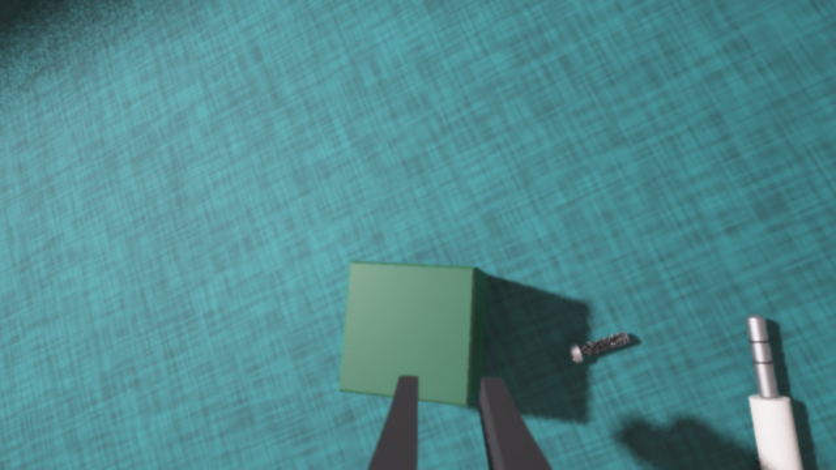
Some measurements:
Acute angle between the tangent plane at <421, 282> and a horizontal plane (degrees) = 0
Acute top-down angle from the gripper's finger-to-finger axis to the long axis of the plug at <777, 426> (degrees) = 85
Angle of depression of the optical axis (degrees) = 74
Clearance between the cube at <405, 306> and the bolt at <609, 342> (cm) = 3.5
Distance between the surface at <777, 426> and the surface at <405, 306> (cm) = 13.9
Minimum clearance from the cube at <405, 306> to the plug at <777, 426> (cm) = 9.9
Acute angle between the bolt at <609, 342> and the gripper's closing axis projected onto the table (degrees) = 21
